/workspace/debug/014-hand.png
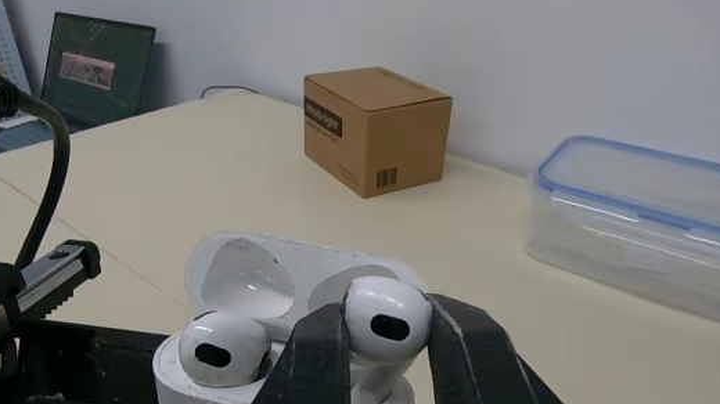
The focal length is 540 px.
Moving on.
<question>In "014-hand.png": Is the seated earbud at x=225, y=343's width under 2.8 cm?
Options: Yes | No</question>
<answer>Yes</answer>
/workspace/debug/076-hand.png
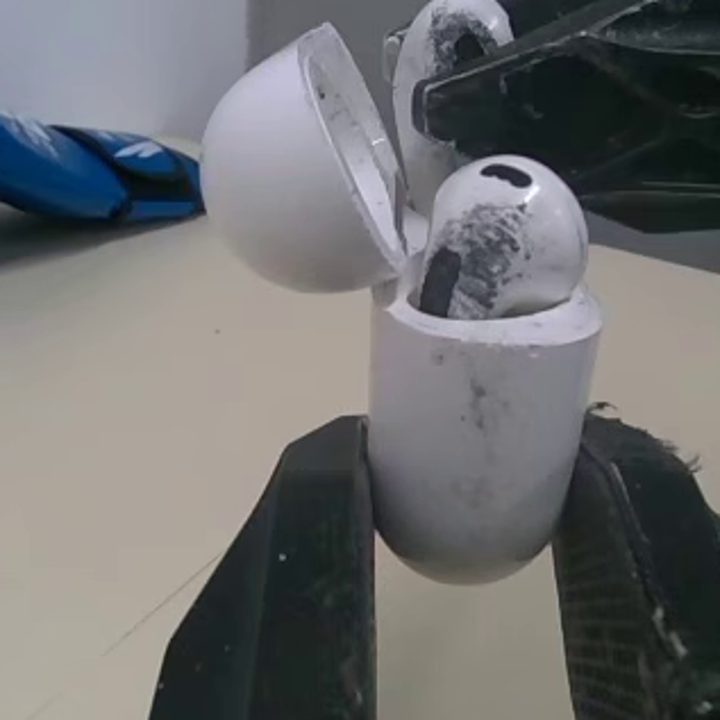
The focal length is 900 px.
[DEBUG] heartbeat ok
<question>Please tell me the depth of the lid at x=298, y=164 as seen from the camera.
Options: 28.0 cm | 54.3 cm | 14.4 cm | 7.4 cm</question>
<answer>7.4 cm</answer>
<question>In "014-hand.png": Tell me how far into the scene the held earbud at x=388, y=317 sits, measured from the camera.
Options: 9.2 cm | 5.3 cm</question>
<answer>9.2 cm</answer>
